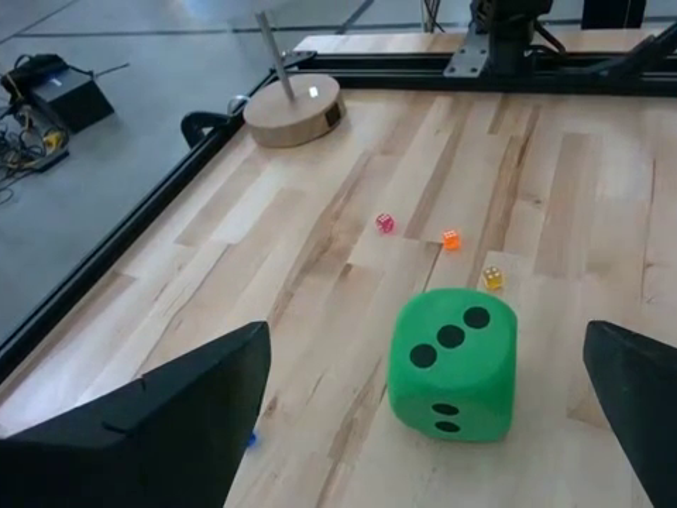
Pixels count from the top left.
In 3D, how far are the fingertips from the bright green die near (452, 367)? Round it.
17 cm

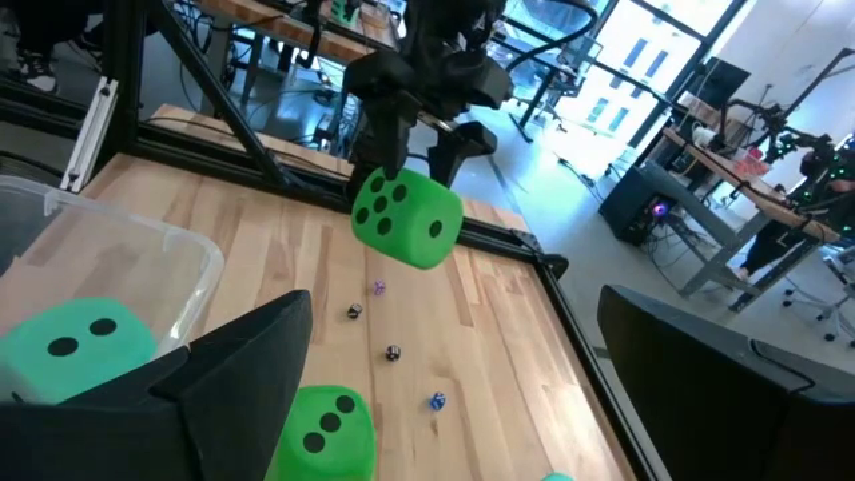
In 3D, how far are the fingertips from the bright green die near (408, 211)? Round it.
28 cm

